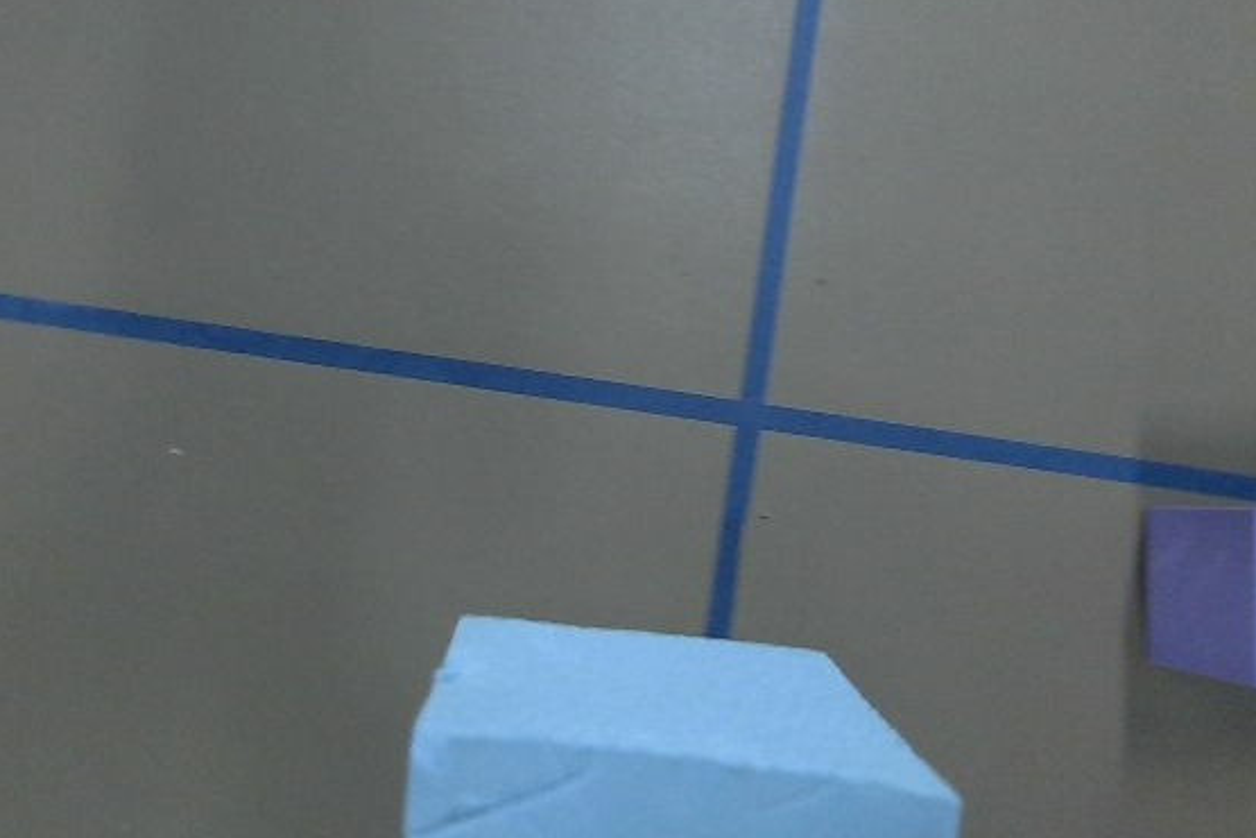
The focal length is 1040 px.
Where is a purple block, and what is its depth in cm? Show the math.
Pixel: (1205, 553)
Endpoints: (1205, 508), (1205, 673)
Size in pixels = 673 − 508 = 165 px
True size ≈ 5.9 cm
Depth = focal length × true size / size in pixels = 1040 × 5.9 / 165 = 37.2 cm
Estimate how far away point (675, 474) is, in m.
0.401
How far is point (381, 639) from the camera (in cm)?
38.7
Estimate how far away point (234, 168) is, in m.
0.404
